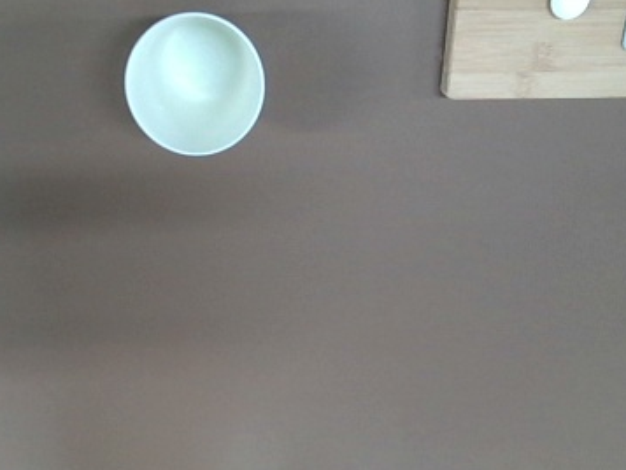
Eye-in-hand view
Input: How much jaw opening does the white cup require?
Output: 7.5 cm
Input: How far off is the white cup from whoever took this picture?
Output: 39.2 cm
